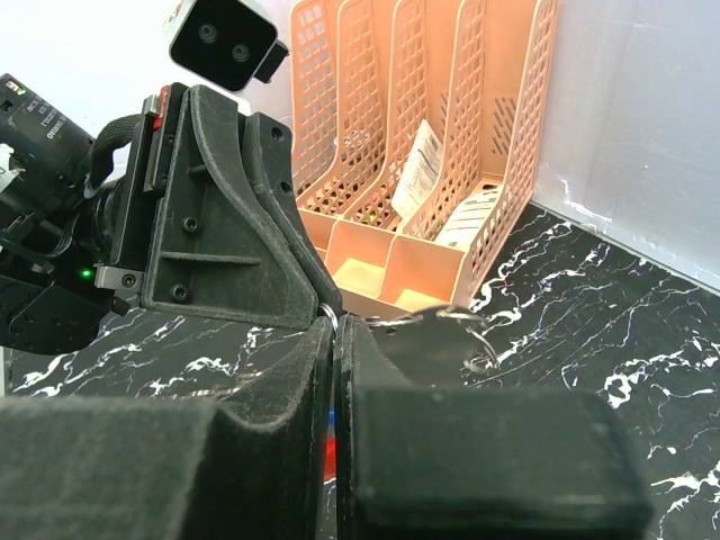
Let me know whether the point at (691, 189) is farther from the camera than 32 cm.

Yes.

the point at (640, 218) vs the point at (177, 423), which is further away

Seen from the camera, of the point at (640, 218) and the point at (177, 423) the further one is the point at (640, 218).

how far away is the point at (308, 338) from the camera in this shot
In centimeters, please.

The range from the camera to the point at (308, 338) is 11.9 cm.

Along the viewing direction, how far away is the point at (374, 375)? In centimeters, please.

From the viewpoint of this photo, the point at (374, 375) is 9.1 cm away.

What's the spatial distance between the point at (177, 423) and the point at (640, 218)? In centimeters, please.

Measured in 3D, the distance from the point at (177, 423) to the point at (640, 218) is 62.7 cm.

